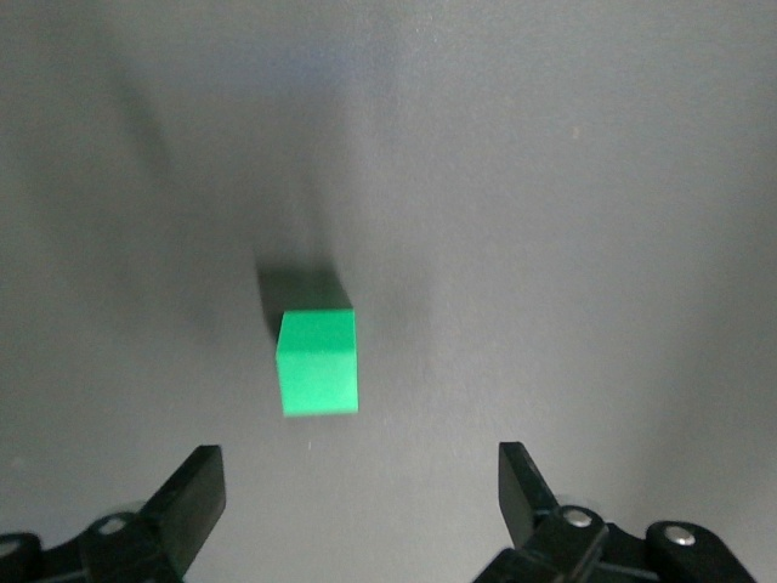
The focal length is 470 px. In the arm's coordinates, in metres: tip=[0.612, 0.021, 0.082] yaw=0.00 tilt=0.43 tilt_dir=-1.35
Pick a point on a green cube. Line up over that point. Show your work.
Green cube: pixel (317, 340)
Going straight down, the gripper lands at: (356, 374)
Offset right in the picture ≈ -0.016 m
Offset up in the picture ≈ 0.014 m
Picture right, in the arm's axes = (cos(yaw), sin(yaw)) = (cos(0.00), sin(0.00)) = (1.000, 0.000)
Picture up, in the arm's axes = (-sin(yaw), cos(yaw)) = (0.000, 1.000)
Move = offset right × picture right + offset up × picture up = -0.016 × (1.000, 0.000) + 0.014 × (0.000, 1.000) = (-0.016, 0.014) m
Target = tip + move = (0.612, 0.021) + (-0.016, 0.014) = (0.596, 0.035) m
Distance to move = √((-0.016)² + 0.014²) = 0.021 m
Lined up before moving (within 0.02 m)? 0.021 ≥ 0.02, so no
